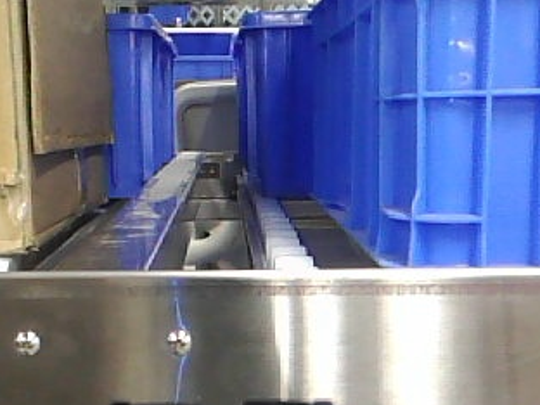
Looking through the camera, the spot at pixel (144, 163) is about 82 centimetres away.
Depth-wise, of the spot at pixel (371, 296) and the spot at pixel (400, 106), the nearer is the spot at pixel (371, 296).
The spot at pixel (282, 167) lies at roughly 86 centimetres from the camera.
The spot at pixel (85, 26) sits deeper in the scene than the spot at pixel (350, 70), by 11 centimetres.
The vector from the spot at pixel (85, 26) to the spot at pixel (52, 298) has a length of 36 centimetres.
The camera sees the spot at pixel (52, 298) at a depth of 32 centimetres.
